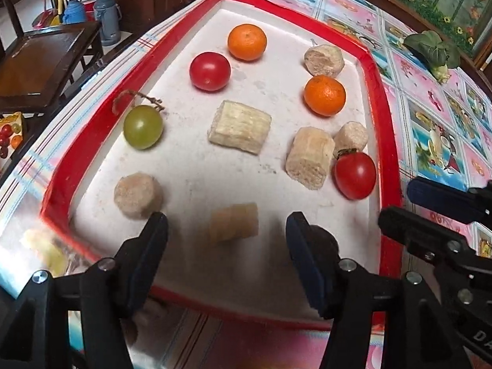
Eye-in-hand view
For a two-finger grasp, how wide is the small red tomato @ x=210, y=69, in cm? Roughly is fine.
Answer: 3
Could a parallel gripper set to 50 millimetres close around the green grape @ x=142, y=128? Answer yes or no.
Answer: Yes
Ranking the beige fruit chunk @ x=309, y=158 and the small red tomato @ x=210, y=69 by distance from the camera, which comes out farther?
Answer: small red tomato
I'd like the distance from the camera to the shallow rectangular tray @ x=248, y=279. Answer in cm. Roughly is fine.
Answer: 12
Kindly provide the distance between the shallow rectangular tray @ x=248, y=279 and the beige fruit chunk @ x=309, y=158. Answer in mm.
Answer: 79
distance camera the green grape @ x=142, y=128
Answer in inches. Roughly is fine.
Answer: 5
